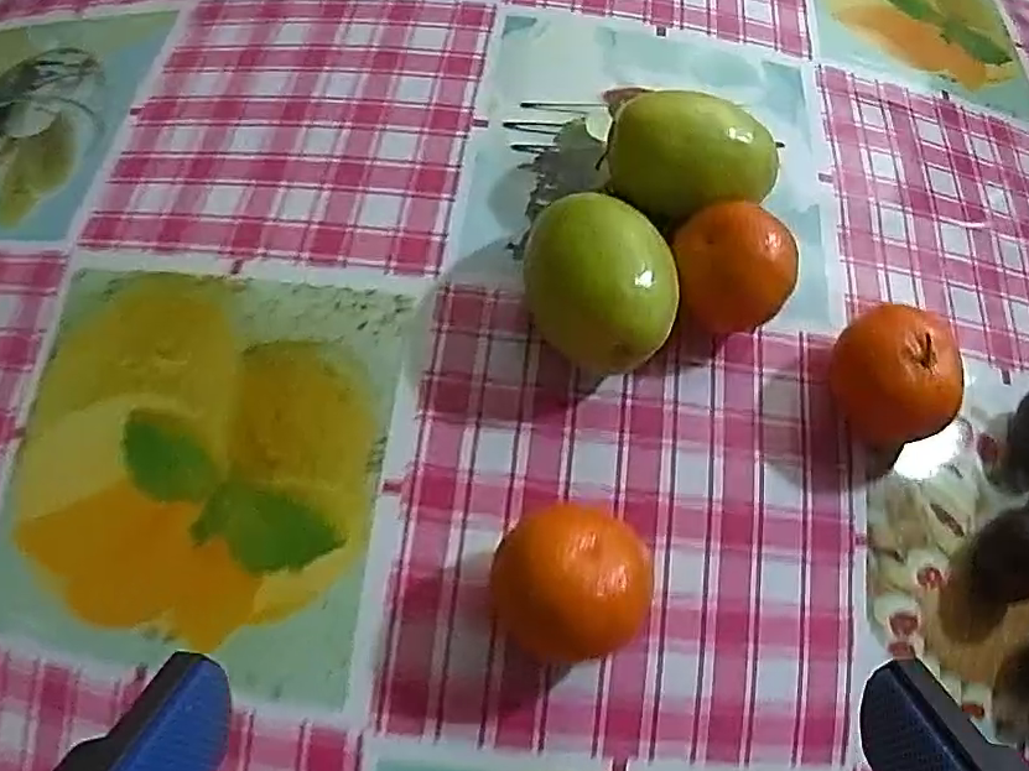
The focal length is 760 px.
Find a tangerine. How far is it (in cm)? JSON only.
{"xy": [571, 572], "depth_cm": 15.9}
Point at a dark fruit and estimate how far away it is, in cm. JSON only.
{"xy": [1018, 550], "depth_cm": 17.9}
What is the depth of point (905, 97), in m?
0.259
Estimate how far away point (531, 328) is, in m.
0.212
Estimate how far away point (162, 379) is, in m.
0.198
